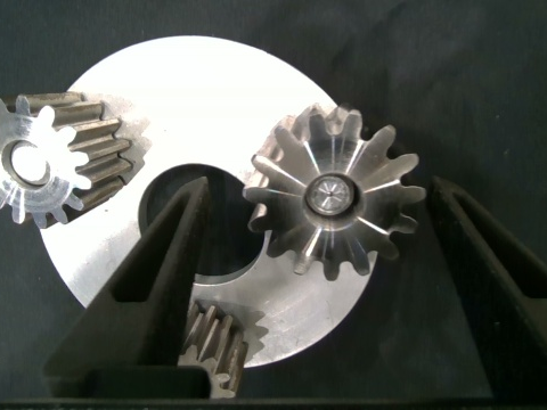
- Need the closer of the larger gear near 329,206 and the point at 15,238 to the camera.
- The larger gear near 329,206.
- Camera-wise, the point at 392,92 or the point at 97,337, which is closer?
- The point at 97,337.
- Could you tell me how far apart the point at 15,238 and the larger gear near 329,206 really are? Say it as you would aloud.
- Fourteen centimetres.
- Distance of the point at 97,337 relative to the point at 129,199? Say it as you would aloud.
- Eight centimetres.
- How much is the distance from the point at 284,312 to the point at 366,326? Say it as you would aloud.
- Four centimetres.
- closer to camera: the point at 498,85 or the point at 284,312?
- The point at 498,85.
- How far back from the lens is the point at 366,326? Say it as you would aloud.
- Sixteen centimetres.
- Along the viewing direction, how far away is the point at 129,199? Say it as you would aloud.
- Fourteen centimetres.
